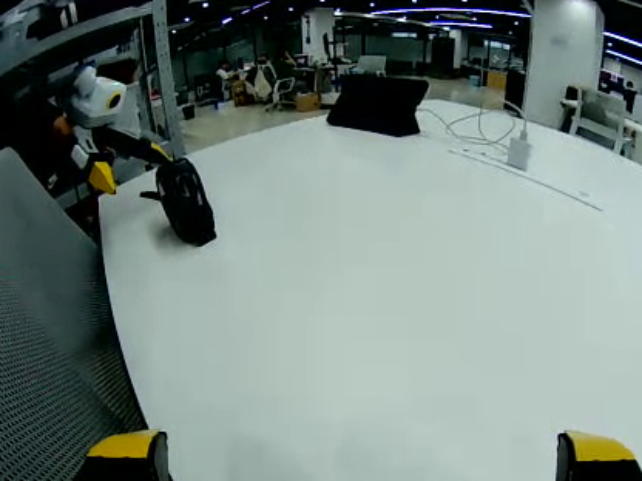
(1) Find the distance between the spot at (448, 264) and the camera. Use mm. Use a full sentence.
Solution: The z-distance from the camera to the spot at (448, 264) is 284 mm.
(2) Please tell me whether the spot at (267, 322) or the spot at (477, 79) is farther from the camera. Use a full sentence.
Solution: Between the spot at (477, 79) and the spot at (267, 322), the one that lies farther from the camera is the spot at (477, 79).
(3) Judging from the image, how far is the spot at (534, 222) from the spot at (448, 264)? Use mm. Use a full sentence.
Solution: Measured in 3D, the distance from the spot at (534, 222) to the spot at (448, 264) is 160 mm.
(4) Distance from camera to the spot at (513, 34) minus distance to the spot at (338, 322): what is it? Use mm. Use a full sentence.
Solution: The camera's distance to the spot at (513, 34) is greater than its distance to the spot at (338, 322) by 4079 mm.
(5) What's the depth to the spot at (534, 222)? Use mm. Use a full sentence.
Solution: The camera sees the spot at (534, 222) at a depth of 340 mm.
(6) What's the distance from my viewpoint to the spot at (189, 469)? Use mm. Use a full sentence.
Solution: The z-distance from the camera to the spot at (189, 469) is 147 mm.
(7) distance from the spot at (189, 469) to the spot at (513, 34)? Use mm. Use a full sentence.
Solution: The direct distance between the spot at (189, 469) and the spot at (513, 34) works out to 6689 mm.
